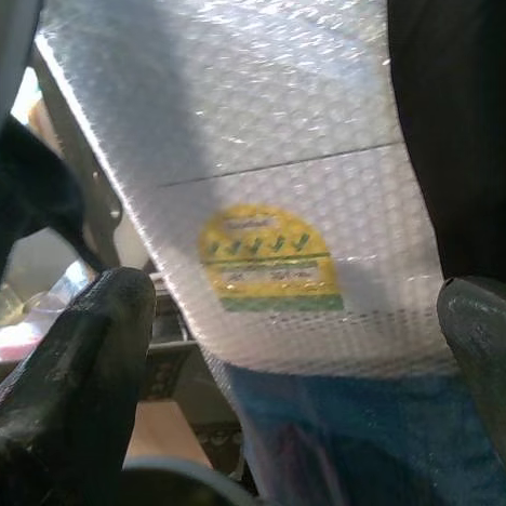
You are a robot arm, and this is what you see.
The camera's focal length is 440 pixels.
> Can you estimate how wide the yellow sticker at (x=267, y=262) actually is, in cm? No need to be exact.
8 cm
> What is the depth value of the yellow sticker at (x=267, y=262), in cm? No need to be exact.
26 cm
